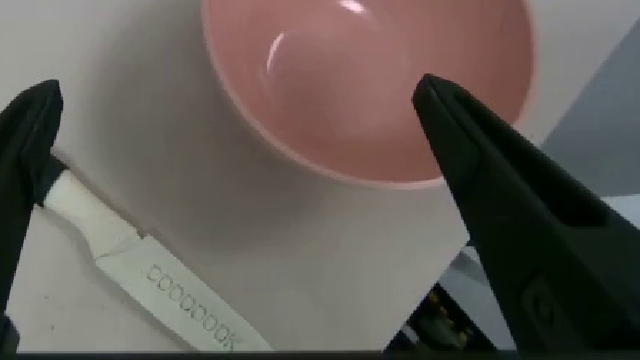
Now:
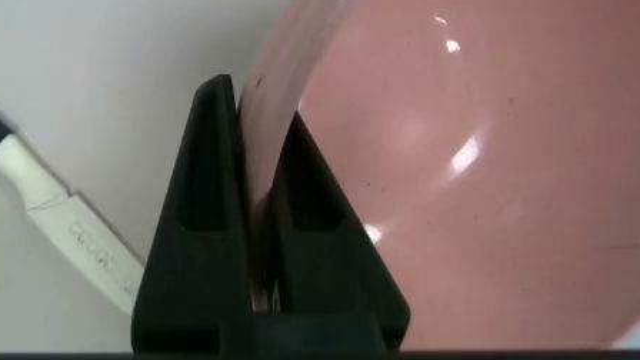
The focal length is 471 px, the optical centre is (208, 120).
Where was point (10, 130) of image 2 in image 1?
[65, 166]
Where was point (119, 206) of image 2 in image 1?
[198, 241]
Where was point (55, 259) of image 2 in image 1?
[133, 311]
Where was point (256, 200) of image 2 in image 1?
on the gripper
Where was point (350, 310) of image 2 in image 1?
on the gripper
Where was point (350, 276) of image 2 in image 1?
on the gripper
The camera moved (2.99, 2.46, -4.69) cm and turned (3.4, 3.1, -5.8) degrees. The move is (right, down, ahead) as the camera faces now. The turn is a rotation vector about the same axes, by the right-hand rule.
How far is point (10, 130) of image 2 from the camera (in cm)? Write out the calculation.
In image 1: (65, 166)
Lens distortion: small
With the camera's turn undone = (65, 166) rotated by (-3.4, -3.1, 5.8) degrees = (30, 179)
Parallax in y = 179 − 130 = 49 px
Pixels from centre = 179 − 120 = 59 px
Depth = (focal length × move down − pixels from centre × move ahead) ÷ parallax = (471 × 2.46 − 59 × (-4.69)) ÷ 49 = (1158.66 − (-276.71)) ÷ 49 = 1435.37 ÷ 49 = 29.3 cm
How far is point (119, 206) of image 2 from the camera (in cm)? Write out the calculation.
In image 1: (198, 241)
Lens distortion: small
With the camera's turn undone = (198, 241) rotated by (-3.4, -3.1, 5.8) degrees = (158, 269)
Parallax in y = 269 − 206 = 63 px
Pixels from centre = 269 − 120 = 149 px
Depth = (focal length × move down − pixels from centre × move ahead) ÷ parallax = (471 × 2.46 − 149 × (-4.69)) ÷ 63 = (1158.66 − (-698.81)) ÷ 63 = 1857.47 ÷ 63 = 29.5 cm
